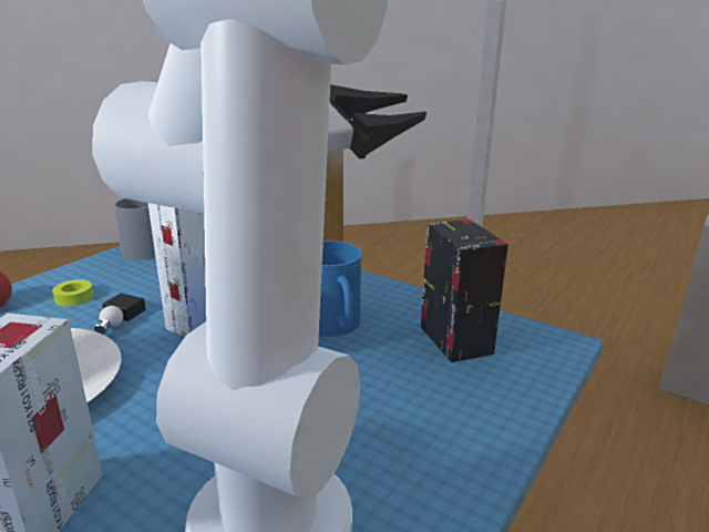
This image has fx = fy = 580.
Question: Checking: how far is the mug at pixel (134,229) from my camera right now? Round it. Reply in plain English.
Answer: It's roughly 103 cm from the lens.

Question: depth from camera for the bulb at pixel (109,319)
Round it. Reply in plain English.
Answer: The depth is 81 cm.

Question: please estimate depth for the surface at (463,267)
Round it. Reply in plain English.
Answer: Looks like 70 cm.

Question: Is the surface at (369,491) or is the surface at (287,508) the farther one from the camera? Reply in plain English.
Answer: The surface at (369,491), I'd say.

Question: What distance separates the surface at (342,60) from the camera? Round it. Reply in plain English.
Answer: 34 cm, roughly.

